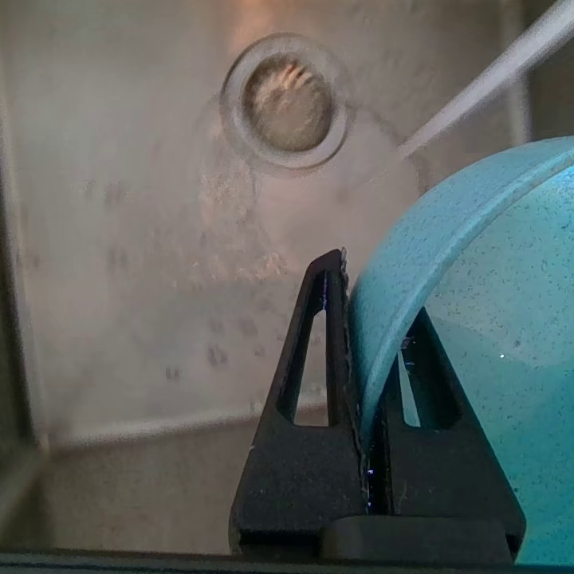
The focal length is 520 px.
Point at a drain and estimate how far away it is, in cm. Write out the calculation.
Location: (284, 90)
Opposite edges: (285, 34), (285, 167)
Span in the image = 167 - 34 = 133 px
Actual span ≈ 11.4 cm
Depth = focal length × actual span / span in the image = 520 × 11.4 / 133 = 44.6 cm
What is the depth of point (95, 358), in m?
0.402
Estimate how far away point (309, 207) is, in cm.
45.1
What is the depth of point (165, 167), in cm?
42.4
